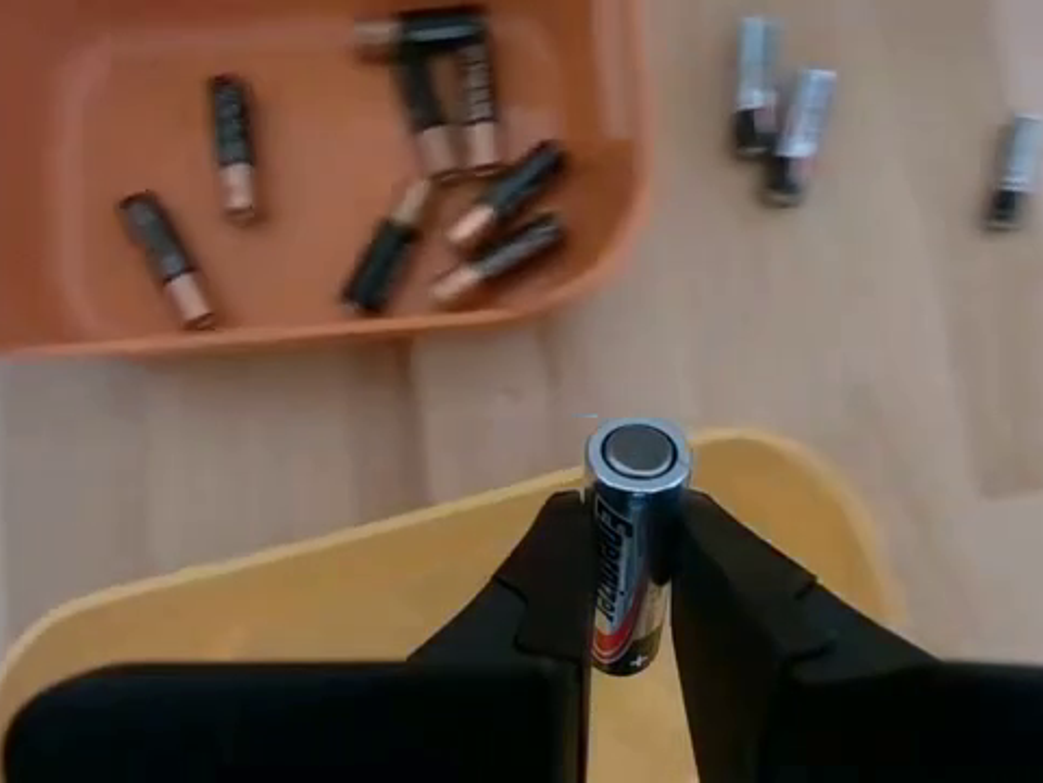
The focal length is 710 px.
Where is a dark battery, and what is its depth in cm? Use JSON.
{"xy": [385, 257], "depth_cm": 23.2}
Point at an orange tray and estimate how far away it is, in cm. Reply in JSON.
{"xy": [53, 90], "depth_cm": 24.1}
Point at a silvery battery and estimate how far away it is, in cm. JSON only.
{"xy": [637, 446], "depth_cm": 9.6}
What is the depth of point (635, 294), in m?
0.245
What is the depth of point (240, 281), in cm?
23.6
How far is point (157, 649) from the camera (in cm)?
17.1
